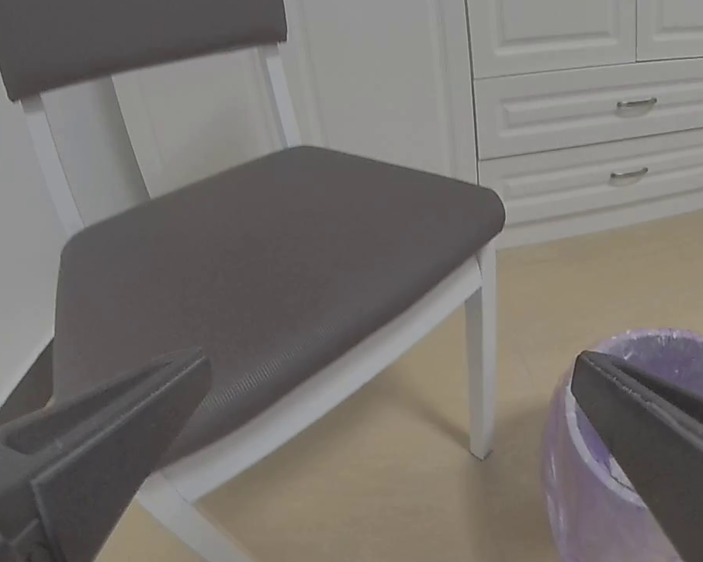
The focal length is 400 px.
please estimate depth for the spot at (351, 149)
approx. 84.0 cm
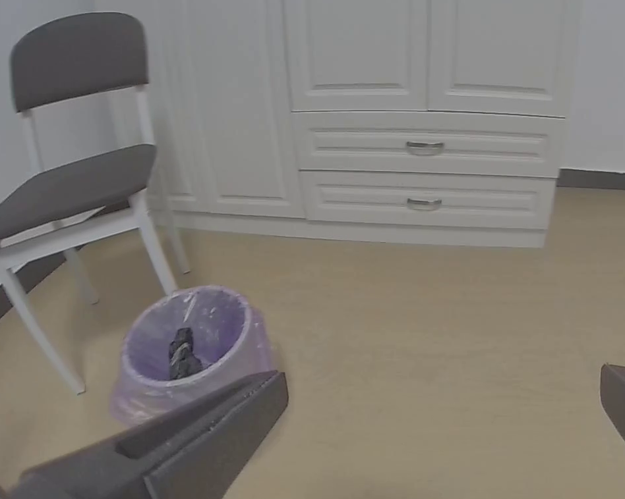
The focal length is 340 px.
please estimate depth for the spot at (550, 22)
approx. 58.1 cm
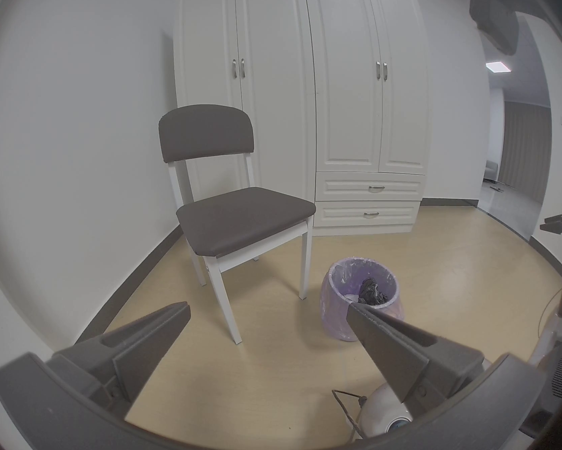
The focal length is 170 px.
please estimate depth for the spot at (400, 275)
approx. 81.9 cm
